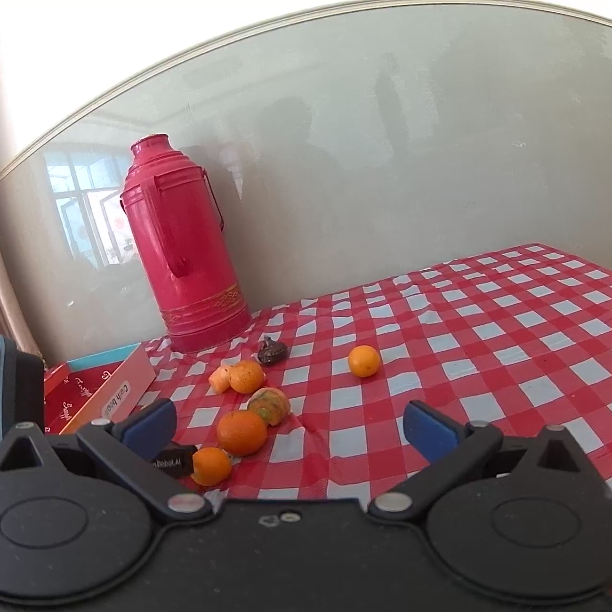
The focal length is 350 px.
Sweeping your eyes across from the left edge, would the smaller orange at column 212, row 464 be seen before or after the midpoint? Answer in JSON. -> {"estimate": "before"}
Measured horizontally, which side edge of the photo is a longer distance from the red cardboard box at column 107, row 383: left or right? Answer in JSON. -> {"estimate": "right"}
